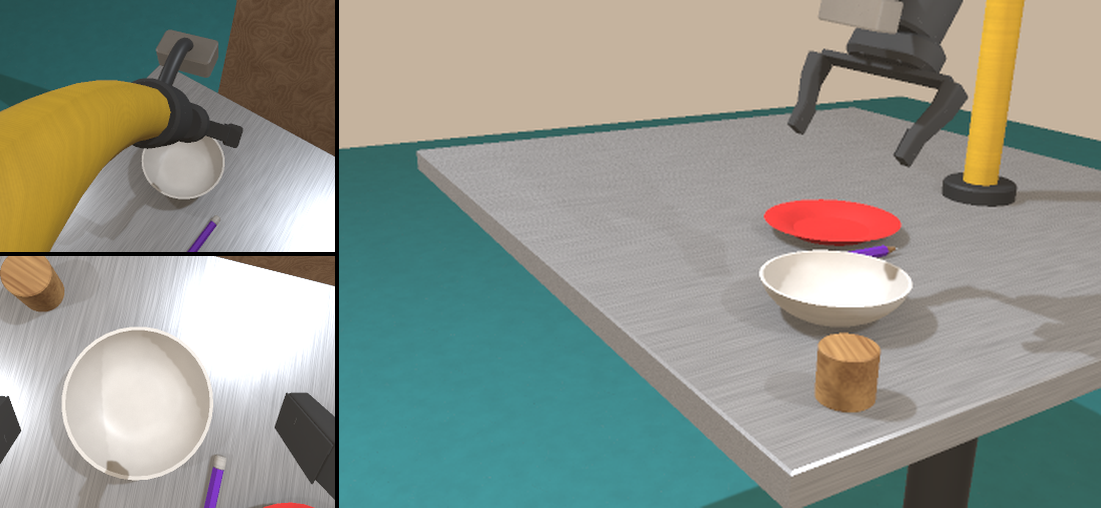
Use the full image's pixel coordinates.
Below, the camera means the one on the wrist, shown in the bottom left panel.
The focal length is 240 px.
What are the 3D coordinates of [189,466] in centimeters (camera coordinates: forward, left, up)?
(23.5, -2.1, -8.1)

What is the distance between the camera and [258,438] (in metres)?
0.246

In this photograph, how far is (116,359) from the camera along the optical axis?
21.9 cm

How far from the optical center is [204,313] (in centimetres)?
24.4

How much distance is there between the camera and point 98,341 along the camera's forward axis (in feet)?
0.641

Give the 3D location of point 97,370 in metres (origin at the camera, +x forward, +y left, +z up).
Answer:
(0.214, 0.064, 0.011)

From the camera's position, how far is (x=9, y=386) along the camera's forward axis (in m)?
0.213

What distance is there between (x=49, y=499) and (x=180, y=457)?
126mm

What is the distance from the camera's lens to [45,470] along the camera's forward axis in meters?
0.215

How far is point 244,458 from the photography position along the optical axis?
243 mm

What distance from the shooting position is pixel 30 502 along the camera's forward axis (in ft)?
0.697

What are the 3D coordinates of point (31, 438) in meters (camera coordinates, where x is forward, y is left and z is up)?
(0.215, 0.125, -0.052)

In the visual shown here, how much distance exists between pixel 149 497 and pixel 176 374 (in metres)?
0.117

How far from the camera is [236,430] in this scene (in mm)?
243

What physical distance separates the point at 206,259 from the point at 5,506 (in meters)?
0.307
